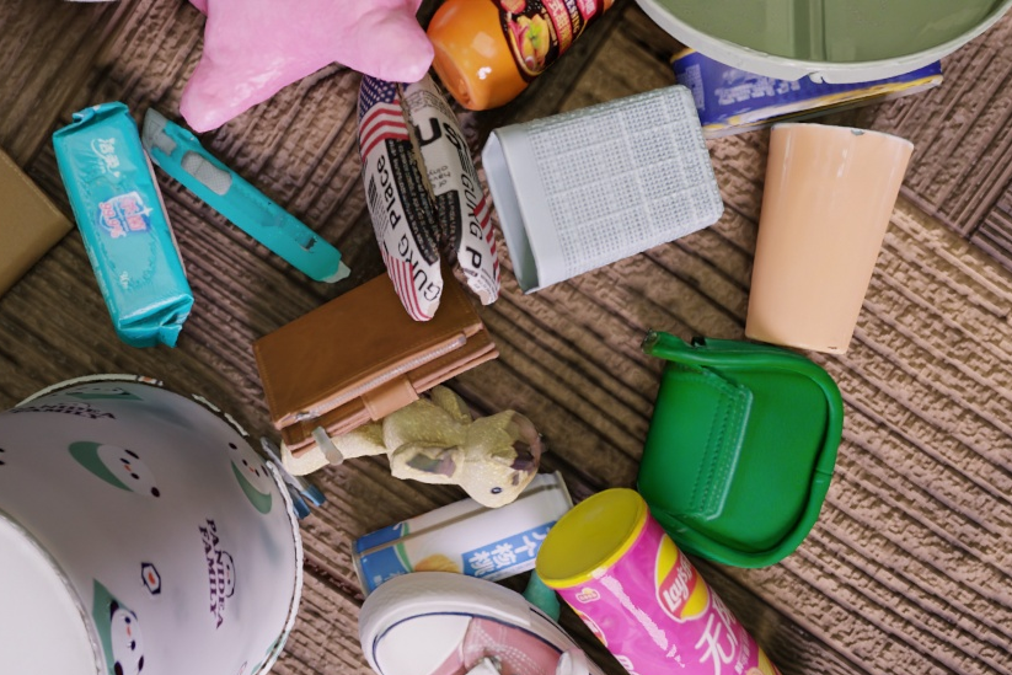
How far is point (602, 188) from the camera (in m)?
0.60
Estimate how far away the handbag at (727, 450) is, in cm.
66.7
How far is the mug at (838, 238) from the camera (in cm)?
65.5
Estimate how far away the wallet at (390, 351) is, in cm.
65.0
